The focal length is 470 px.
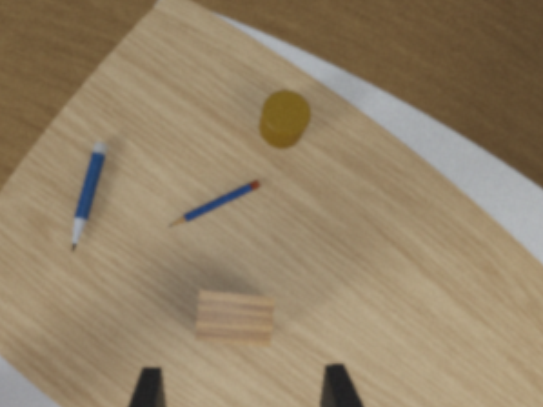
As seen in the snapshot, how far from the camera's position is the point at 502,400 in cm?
41.0

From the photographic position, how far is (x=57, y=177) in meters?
0.405

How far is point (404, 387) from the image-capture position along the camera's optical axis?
402 millimetres

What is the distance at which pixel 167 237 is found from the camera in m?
0.406

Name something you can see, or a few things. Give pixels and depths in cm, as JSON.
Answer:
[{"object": "block", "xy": [235, 318], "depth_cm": 34.5}, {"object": "pen", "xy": [217, 202], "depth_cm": 40.8}, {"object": "cylinder", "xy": [284, 119], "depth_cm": 39.5}, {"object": "marker", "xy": [89, 189], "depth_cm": 39.3}]

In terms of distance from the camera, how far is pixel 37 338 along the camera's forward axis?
37.4cm

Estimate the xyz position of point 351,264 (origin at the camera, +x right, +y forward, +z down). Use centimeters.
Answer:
(7.3, 41.9, 5.5)

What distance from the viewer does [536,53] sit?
1.420 m

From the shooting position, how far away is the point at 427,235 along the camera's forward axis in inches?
17.05

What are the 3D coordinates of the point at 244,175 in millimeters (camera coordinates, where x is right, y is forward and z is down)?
(-25, 424, -26)

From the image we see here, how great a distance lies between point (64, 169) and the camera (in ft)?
1.335
